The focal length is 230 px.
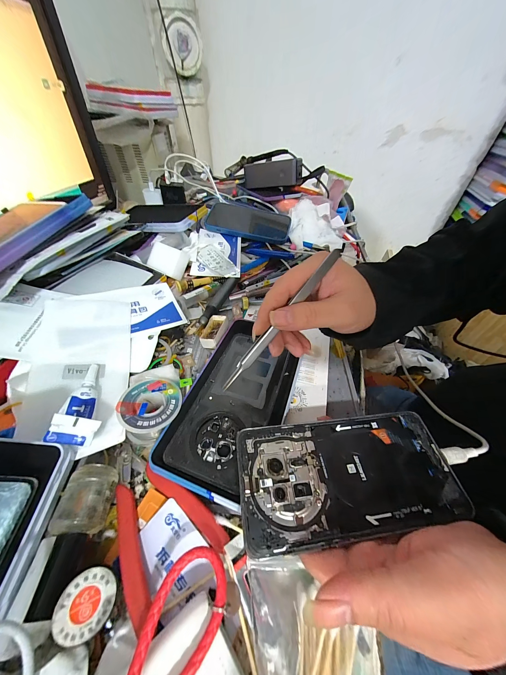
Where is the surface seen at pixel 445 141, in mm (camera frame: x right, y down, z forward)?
(656, -668, 768)

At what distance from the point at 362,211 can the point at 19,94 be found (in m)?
1.030

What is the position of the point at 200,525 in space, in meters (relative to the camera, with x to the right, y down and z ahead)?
(-0.038, 0.136, 0.164)

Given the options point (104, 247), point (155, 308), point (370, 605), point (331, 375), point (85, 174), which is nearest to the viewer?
point (370, 605)

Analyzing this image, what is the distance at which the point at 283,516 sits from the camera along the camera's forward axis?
0.145 meters

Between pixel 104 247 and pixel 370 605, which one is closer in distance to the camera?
pixel 370 605

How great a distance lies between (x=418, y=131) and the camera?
76.9 cm

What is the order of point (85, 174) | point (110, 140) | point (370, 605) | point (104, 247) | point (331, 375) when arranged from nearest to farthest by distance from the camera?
point (370, 605), point (331, 375), point (104, 247), point (85, 174), point (110, 140)

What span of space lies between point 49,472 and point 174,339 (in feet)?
0.559

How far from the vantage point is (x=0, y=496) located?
14.3 cm

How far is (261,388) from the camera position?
0.233m

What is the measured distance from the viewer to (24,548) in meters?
0.142

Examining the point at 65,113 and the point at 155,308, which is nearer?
the point at 155,308

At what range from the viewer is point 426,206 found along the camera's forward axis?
2.939 ft

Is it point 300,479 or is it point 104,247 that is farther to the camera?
point 104,247

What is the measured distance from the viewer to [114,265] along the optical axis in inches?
13.48

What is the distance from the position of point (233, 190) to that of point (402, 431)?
668mm

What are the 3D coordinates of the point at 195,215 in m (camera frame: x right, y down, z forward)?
(-0.107, -0.227, 0.418)

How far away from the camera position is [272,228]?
535 mm

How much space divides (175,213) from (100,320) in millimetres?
329

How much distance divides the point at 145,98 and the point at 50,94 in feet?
0.823

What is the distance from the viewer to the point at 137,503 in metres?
0.180
